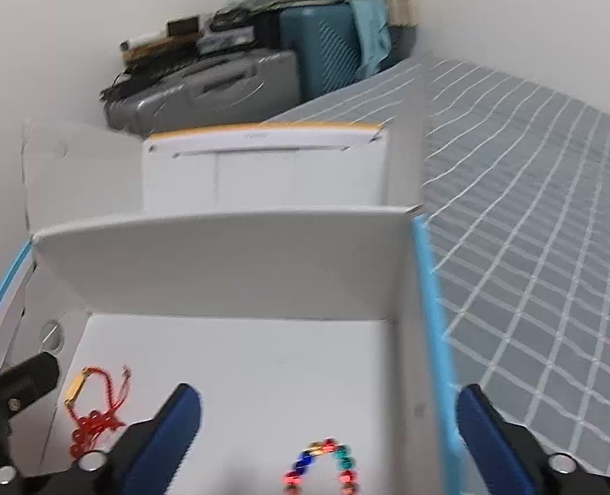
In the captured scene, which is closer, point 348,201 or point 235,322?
point 235,322

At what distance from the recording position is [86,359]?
29.3 cm

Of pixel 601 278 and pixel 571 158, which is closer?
pixel 601 278

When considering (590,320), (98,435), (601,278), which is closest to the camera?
(98,435)

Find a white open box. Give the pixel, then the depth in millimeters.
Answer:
[232, 261], 263 millimeters

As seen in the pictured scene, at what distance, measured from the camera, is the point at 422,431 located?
15.8 centimetres

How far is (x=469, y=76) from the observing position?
0.861 meters

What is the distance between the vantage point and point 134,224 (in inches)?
9.55

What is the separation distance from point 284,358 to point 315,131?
0.293 metres

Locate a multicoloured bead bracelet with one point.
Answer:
(323, 490)

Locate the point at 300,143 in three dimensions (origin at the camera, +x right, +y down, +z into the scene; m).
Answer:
(-0.006, -0.135, 0.445)

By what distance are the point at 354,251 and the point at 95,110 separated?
0.811 metres

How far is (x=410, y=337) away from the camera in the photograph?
0.216 meters

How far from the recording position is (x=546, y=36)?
0.715 metres

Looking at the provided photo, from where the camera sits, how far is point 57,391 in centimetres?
26.3

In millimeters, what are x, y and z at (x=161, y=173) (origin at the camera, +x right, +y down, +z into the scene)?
(-203, -110, 466)

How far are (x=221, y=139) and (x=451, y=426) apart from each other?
43.3cm

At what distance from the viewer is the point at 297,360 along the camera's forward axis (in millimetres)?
277

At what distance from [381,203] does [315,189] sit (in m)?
0.085
